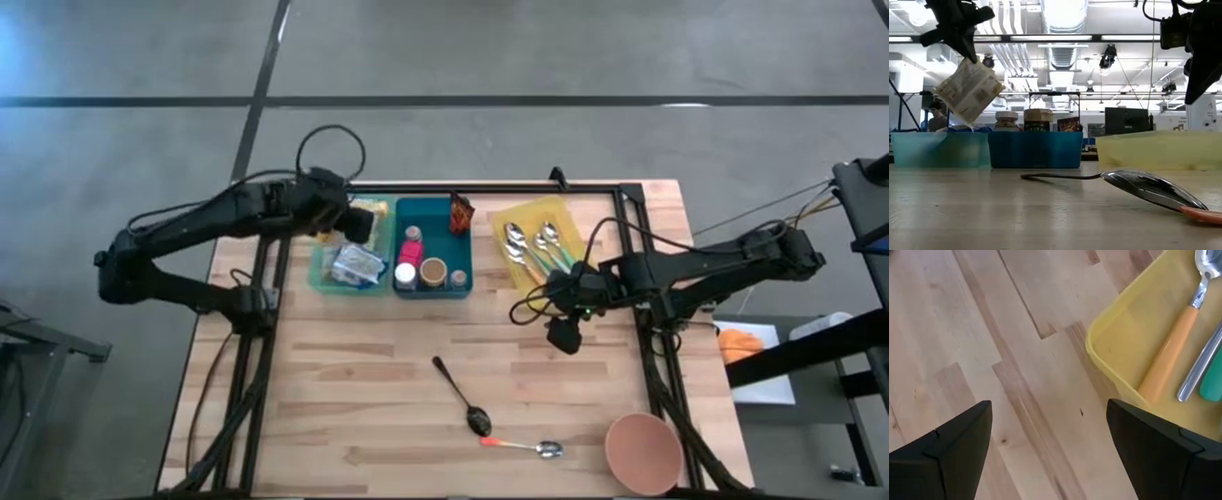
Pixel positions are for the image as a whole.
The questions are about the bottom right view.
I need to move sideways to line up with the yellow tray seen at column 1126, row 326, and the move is 7.8 cm right.
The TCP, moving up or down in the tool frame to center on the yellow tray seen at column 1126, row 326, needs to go 2.2 cm up.
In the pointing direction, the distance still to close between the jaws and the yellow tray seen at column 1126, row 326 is 12.5 cm.
